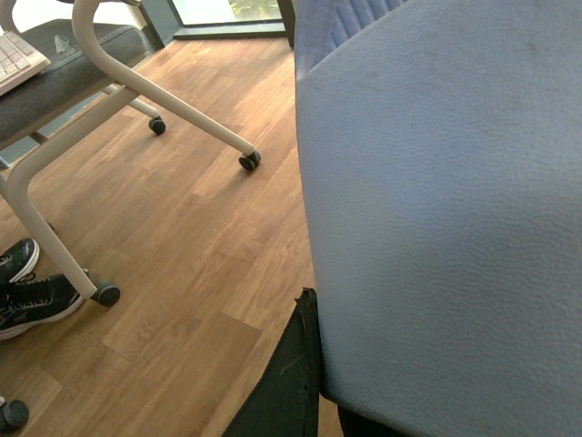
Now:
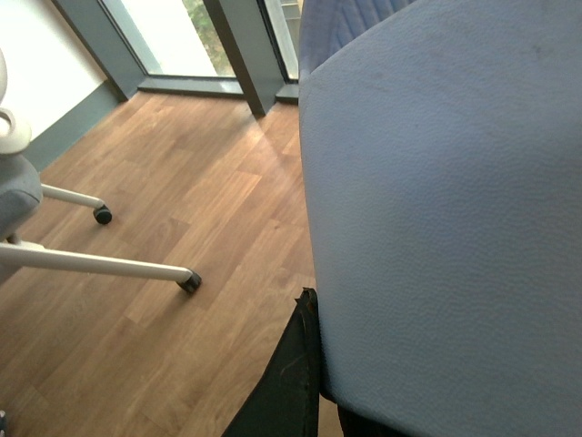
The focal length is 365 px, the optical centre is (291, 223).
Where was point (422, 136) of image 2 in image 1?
moved
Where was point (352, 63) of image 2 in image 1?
on the gripper
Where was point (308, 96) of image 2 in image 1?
on the gripper
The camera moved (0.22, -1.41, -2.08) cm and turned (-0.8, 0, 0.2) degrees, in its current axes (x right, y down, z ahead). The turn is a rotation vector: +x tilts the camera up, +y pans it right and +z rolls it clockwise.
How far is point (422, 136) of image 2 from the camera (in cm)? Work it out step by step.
Match in image 1: it moved, so can't triangulate
Depth by eye: about 6.3 cm
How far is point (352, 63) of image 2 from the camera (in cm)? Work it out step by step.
Match in image 1: it moves with the camera, so can't triangulate
Depth by eye: about 7.1 cm
